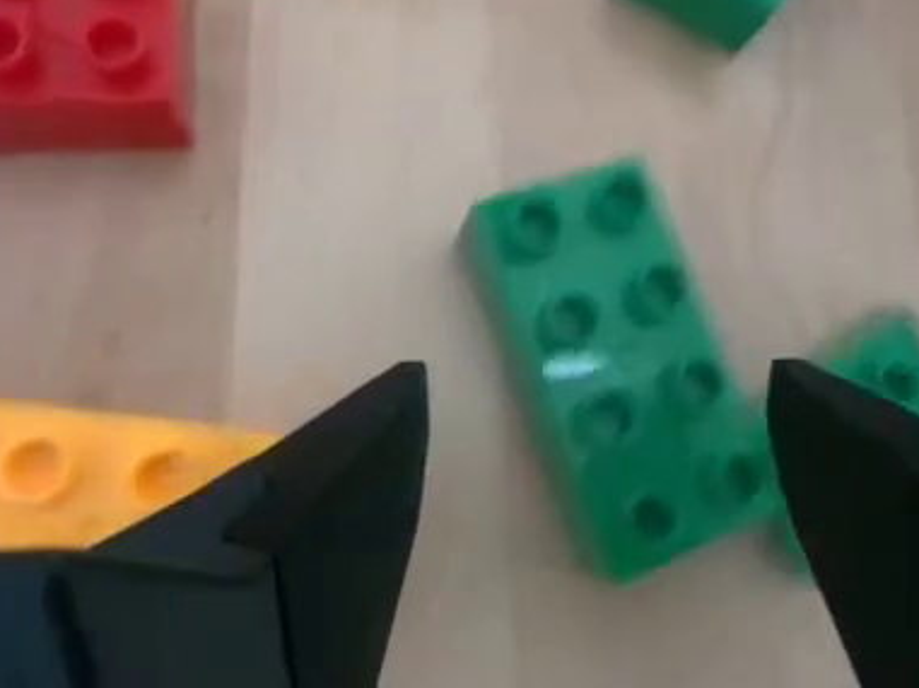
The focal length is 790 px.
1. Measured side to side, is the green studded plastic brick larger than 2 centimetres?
Yes
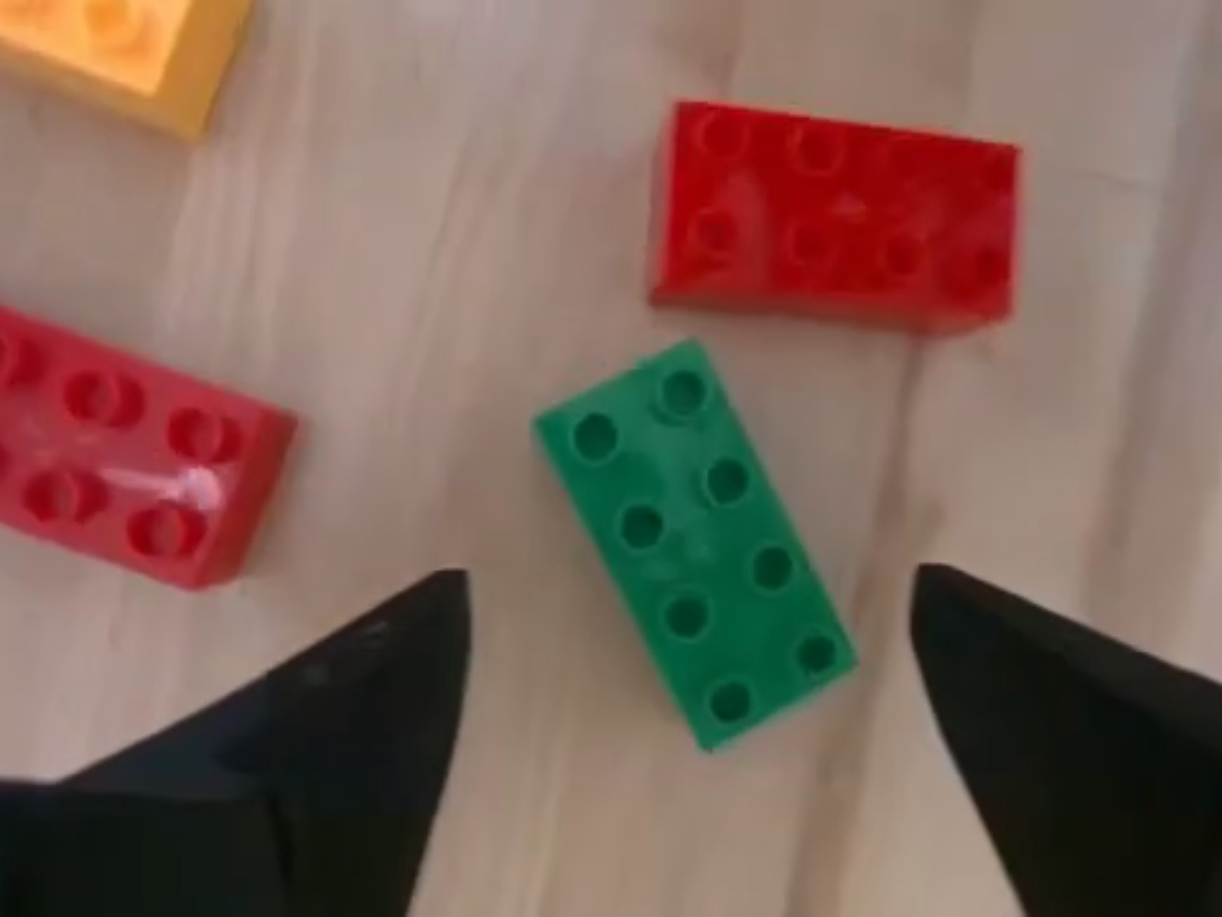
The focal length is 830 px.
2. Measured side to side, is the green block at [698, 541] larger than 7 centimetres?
No
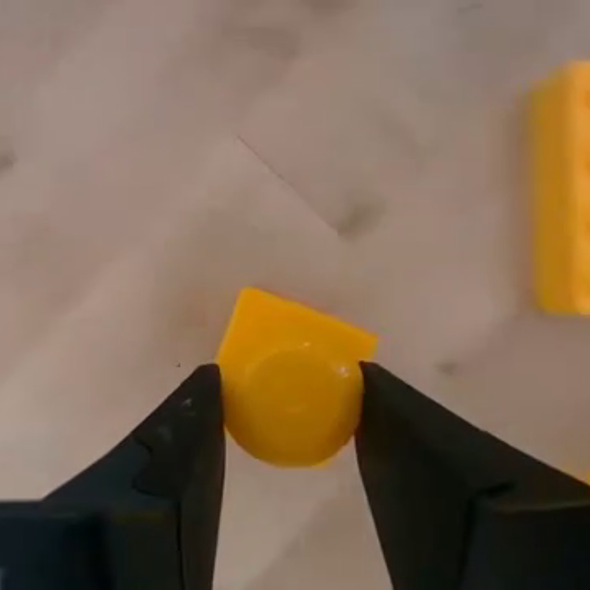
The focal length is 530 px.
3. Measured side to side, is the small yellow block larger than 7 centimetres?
No
